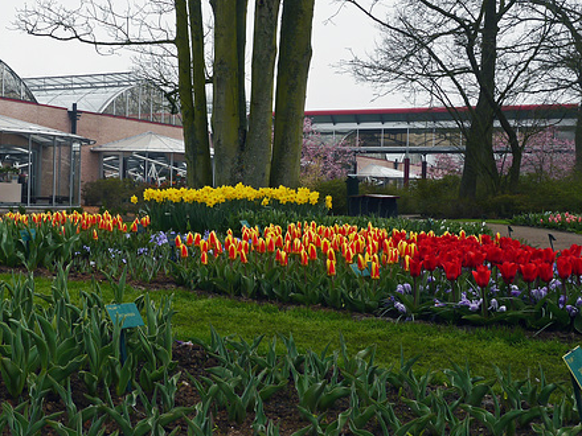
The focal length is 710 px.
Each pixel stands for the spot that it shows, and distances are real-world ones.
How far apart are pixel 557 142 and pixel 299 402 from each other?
42093 mm

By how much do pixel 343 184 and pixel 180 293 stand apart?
1338 cm

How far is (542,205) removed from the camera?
54.2 ft

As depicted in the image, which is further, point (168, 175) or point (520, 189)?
point (168, 175)

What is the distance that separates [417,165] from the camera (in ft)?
227

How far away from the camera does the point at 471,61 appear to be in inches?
606

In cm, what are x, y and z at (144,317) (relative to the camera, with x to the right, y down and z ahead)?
(-70, 48, 335)

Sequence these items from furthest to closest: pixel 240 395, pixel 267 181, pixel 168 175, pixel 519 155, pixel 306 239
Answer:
pixel 168 175 > pixel 519 155 > pixel 267 181 > pixel 306 239 > pixel 240 395

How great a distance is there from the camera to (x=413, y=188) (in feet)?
65.9

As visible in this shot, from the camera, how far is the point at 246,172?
11.2m

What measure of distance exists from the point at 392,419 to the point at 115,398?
3.65ft

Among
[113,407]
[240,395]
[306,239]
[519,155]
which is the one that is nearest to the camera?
[113,407]

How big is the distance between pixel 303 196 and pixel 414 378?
765 cm

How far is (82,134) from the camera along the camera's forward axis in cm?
3077

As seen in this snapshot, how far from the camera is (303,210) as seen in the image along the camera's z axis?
976 cm

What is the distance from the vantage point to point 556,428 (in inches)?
93.1

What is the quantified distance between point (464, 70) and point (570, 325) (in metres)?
13.8

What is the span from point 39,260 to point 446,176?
16.2m

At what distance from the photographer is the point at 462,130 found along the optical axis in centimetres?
1801

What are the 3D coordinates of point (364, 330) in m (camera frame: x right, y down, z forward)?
(0.44, 0.68, 4.29)

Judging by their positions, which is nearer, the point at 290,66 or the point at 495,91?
the point at 290,66

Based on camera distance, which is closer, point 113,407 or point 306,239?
point 113,407

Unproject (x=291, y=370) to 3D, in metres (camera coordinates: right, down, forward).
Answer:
(0.00, 0.62, 2.85)
